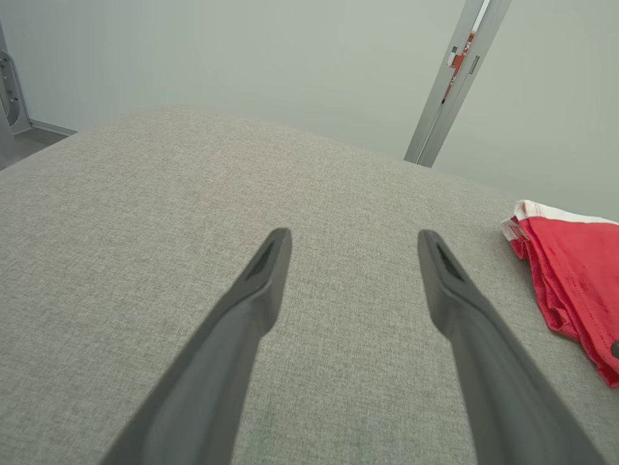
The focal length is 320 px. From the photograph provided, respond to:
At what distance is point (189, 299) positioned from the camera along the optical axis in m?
0.199

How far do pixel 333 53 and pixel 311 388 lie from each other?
0.650 meters

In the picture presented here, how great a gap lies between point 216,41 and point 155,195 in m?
0.558

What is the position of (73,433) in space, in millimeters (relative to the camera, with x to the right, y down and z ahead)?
(-103, 88, 146)

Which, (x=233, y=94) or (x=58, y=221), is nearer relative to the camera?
(x=58, y=221)

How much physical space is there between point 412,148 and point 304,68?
0.987 feet

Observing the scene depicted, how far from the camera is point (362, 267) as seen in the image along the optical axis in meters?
0.240

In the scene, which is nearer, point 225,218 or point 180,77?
point 225,218

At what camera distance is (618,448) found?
165 millimetres

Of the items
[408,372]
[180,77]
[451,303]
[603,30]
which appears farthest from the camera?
[180,77]

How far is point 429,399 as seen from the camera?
175mm

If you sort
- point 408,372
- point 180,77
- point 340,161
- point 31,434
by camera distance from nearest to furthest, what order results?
point 31,434
point 408,372
point 340,161
point 180,77

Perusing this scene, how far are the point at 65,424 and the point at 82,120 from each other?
94.1 cm

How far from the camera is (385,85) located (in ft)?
2.115

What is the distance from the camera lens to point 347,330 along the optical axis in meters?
0.199

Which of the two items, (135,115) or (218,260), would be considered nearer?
(218,260)

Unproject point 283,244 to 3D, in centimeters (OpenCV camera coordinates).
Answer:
(-0.8, 0.3, 9.7)

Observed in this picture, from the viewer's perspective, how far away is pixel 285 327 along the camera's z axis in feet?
0.637

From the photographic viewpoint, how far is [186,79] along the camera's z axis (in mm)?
735

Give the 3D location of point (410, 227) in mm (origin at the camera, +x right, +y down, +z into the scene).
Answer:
(96, -6, 289)

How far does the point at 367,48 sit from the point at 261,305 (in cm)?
67.2

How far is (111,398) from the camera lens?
157mm

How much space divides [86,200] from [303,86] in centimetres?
54.8
